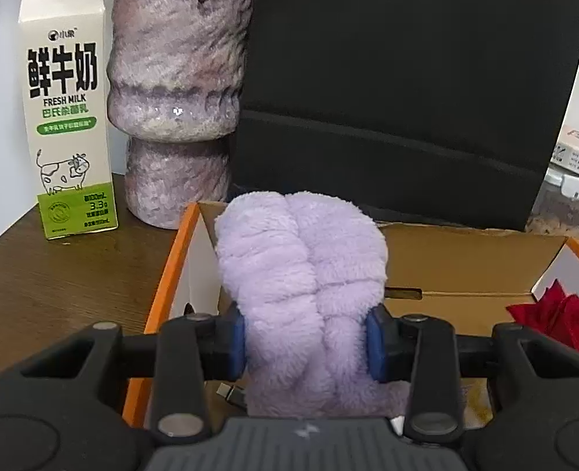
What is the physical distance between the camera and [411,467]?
0.172 feet

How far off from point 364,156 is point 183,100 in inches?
5.86

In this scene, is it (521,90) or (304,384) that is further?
(521,90)

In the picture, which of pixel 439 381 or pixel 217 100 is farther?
pixel 217 100

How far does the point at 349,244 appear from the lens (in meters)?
0.141

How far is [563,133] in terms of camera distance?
0.346m

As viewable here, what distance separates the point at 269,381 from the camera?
0.123 metres

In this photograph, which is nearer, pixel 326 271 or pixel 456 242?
pixel 326 271

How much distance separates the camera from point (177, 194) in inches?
14.91

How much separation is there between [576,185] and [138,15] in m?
0.381

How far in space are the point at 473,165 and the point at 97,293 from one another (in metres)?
0.311

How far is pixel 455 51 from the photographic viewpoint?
0.907 ft

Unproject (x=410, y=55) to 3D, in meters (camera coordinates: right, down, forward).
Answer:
(0.087, -0.129, 0.286)

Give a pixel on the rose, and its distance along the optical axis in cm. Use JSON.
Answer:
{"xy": [566, 322], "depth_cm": 14.8}

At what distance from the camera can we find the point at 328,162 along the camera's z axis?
337mm

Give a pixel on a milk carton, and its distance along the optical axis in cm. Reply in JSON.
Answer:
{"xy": [65, 107], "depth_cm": 30.2}

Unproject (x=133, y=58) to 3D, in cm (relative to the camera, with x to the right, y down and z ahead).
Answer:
(-12.4, -13.5, 30.2)

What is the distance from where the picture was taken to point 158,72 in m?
0.302

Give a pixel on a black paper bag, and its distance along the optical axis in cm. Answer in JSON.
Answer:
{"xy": [415, 66], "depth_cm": 28.9}

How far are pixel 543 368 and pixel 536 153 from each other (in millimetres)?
272
